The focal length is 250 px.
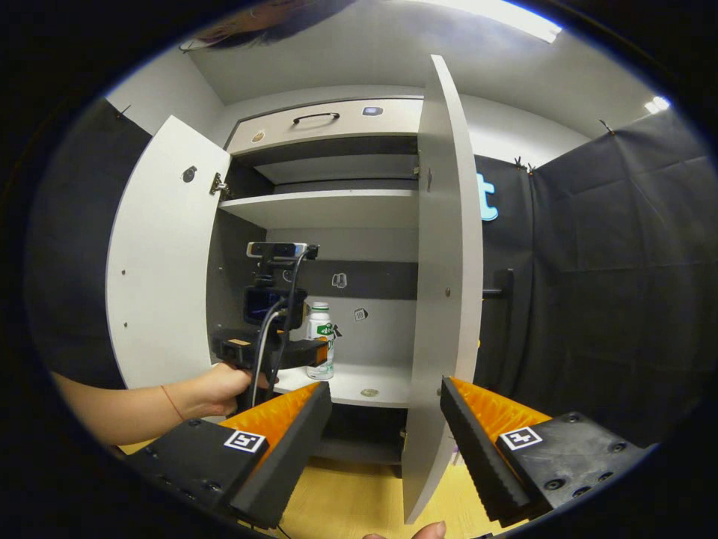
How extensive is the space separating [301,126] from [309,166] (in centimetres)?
15.7

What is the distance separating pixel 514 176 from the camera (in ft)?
3.394

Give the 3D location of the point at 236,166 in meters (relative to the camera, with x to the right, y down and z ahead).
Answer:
(-0.323, -0.301, 0.512)

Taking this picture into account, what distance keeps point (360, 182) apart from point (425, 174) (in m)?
0.423

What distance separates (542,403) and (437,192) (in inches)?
46.38

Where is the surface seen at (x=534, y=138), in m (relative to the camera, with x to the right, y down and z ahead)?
(1.249, -1.124, 1.149)

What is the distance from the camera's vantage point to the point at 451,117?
0.155m

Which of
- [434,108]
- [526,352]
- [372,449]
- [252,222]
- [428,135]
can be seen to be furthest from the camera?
[526,352]

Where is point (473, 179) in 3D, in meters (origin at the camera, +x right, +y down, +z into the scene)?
(0.081, -0.075, 0.147)

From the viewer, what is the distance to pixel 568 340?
661 mm

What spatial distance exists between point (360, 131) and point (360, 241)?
1.162 feet

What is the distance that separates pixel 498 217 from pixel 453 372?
1121 mm

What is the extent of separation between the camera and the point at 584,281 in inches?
24.97

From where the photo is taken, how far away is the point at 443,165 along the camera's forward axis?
195 millimetres

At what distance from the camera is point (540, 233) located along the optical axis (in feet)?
3.035

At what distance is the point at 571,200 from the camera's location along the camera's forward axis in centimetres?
71.2

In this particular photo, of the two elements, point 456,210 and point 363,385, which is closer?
point 456,210

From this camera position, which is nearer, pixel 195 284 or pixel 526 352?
pixel 195 284

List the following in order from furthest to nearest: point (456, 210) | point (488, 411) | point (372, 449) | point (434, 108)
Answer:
point (372, 449) → point (434, 108) → point (456, 210) → point (488, 411)

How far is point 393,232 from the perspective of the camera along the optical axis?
26.77 inches

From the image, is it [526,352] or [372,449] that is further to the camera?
[526,352]

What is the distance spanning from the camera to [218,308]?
0.506m

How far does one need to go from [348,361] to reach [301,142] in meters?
0.641
